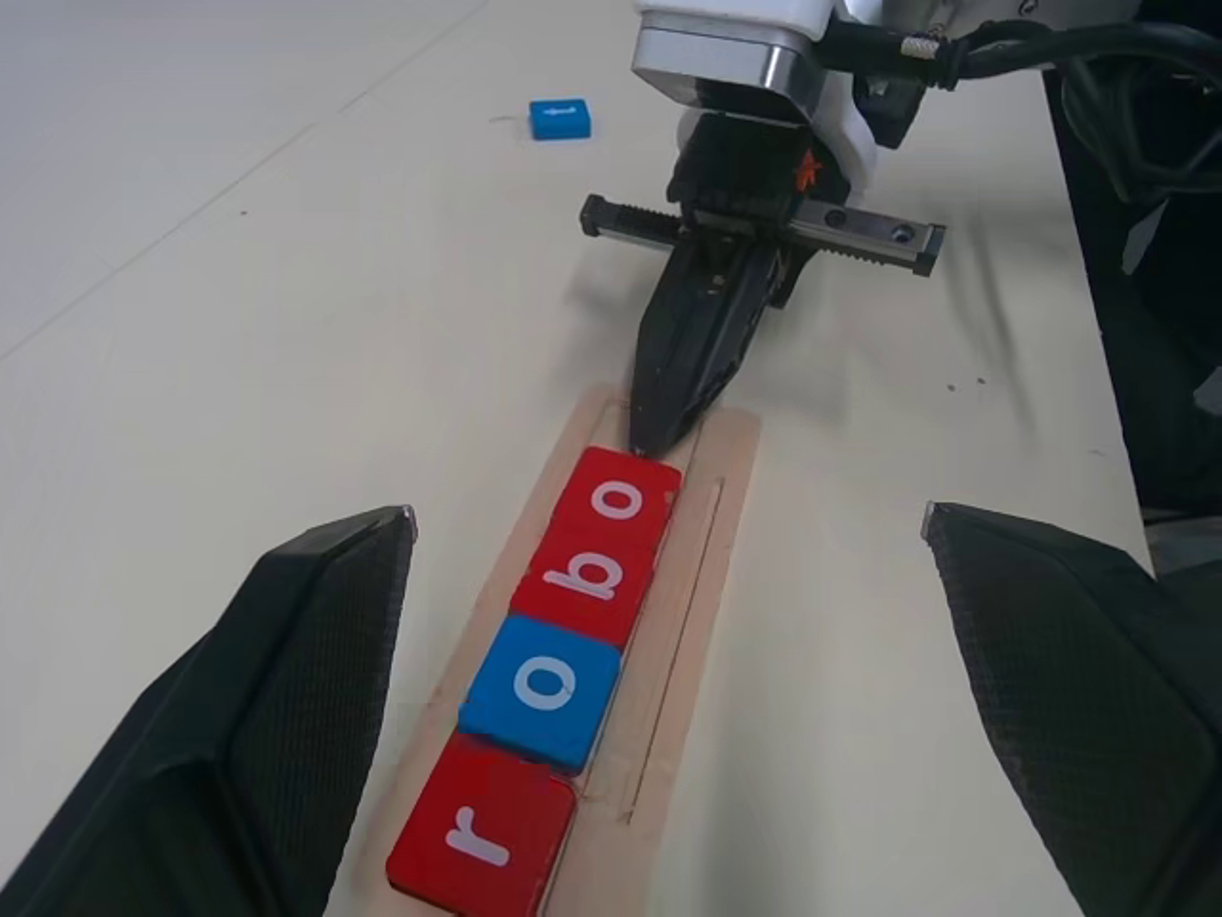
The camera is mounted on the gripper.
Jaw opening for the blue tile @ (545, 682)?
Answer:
1.2 inches
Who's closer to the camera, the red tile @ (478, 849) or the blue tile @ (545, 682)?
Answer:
The red tile
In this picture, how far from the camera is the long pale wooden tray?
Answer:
6.3 inches
